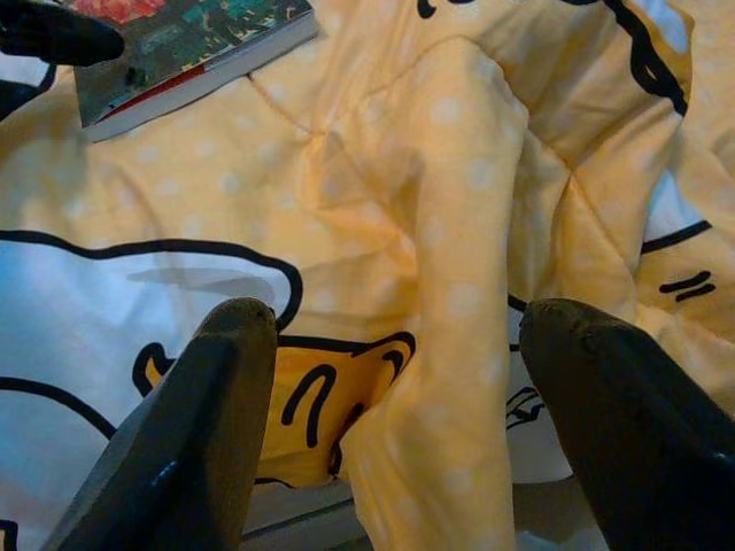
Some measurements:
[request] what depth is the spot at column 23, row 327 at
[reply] About 22.2 cm.
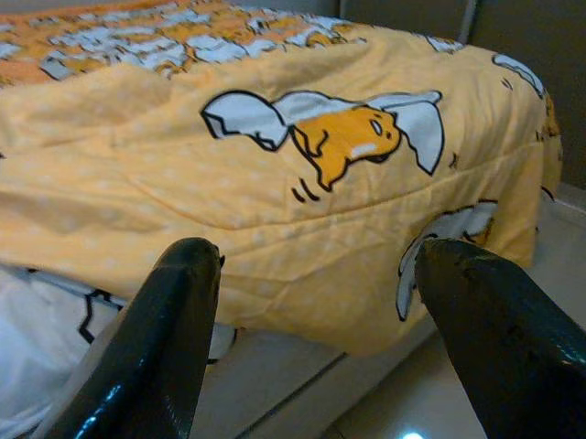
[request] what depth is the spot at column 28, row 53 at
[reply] About 77.3 cm.
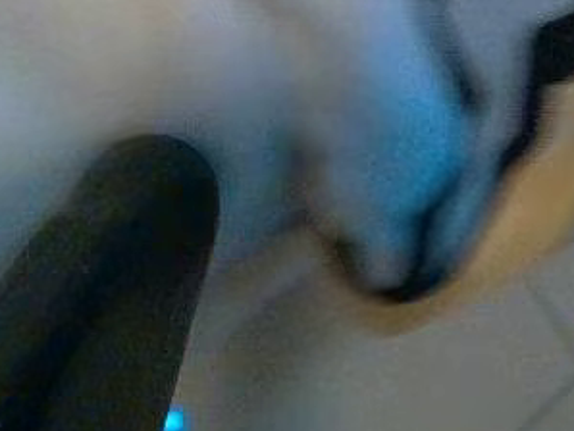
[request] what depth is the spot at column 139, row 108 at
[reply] About 9.9 cm.
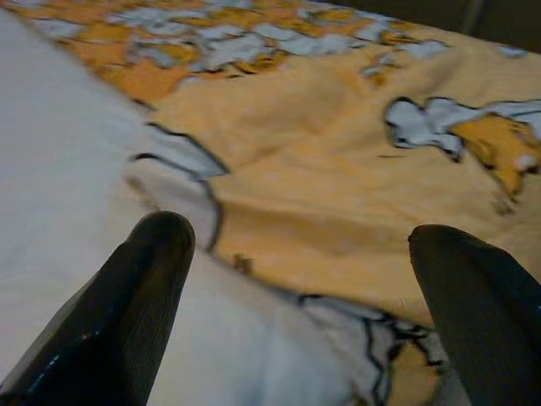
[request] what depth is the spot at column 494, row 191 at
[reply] About 37.6 cm.
